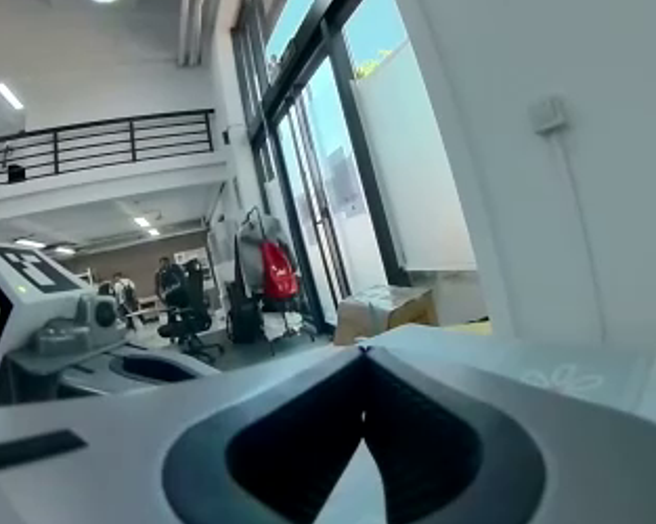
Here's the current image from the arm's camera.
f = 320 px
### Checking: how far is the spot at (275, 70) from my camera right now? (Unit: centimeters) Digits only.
261.6

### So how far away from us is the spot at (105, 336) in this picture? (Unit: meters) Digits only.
0.196

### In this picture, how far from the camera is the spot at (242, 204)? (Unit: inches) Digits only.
162.8

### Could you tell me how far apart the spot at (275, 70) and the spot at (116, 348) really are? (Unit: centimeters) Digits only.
305.0

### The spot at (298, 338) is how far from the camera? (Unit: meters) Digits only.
3.341

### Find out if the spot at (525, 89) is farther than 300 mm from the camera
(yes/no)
yes

